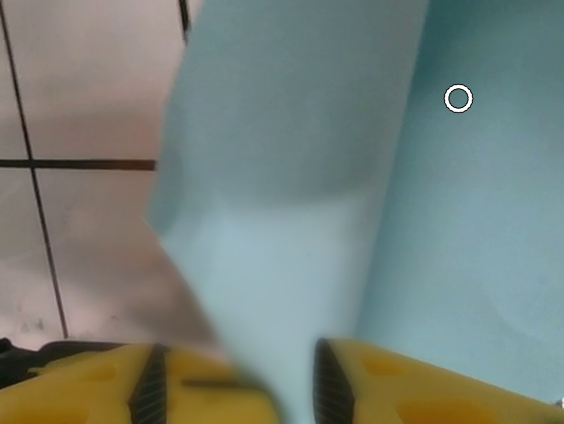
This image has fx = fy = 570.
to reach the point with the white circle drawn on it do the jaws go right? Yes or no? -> Yes
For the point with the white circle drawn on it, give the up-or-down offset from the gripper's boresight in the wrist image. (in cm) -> Up: 2.5 centimetres
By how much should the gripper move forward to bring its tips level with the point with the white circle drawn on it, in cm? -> About 6.1 centimetres
